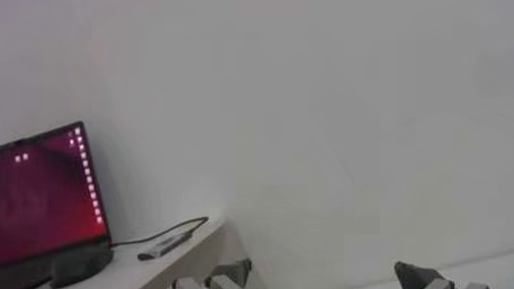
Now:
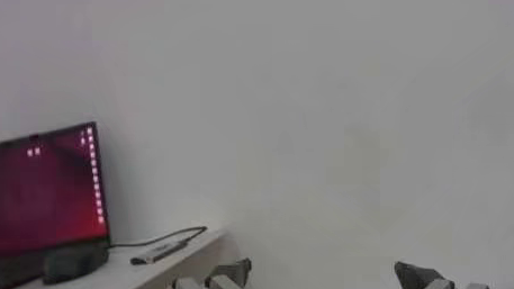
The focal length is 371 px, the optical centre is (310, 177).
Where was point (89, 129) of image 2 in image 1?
[77, 130]
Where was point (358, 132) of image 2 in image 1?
[350, 108]
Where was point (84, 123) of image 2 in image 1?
[71, 123]
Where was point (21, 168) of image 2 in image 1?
[10, 175]
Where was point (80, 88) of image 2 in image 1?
[62, 88]
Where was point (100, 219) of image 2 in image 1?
[99, 220]
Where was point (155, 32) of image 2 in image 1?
[134, 23]
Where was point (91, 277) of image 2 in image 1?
[100, 276]
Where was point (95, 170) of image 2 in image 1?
[87, 170]
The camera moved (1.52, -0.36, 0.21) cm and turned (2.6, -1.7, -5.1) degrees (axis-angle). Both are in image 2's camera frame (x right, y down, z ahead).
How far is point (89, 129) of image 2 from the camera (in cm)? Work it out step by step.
Same point in image 1: (77, 130)
Lens distortion: small
Corrected for the turn = (77, 130) rotated by (-2.6, 1.7, 5.1) degrees = (98, 128)
Shift in x = 98 − 89 = 9 px, too small to triangulate
Estimated depth ≈ 75.3 cm
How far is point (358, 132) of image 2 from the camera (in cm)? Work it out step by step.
Same point in image 1: (350, 108)
Lens distortion: small
Corrected for the turn = (350, 108) rotated by (-2.6, 1.7, 5.1) degrees = (366, 129)
Shift in x = 366 − 358 = 8 px, too small to triangulate
Estimated depth ≈ 66.5 cm
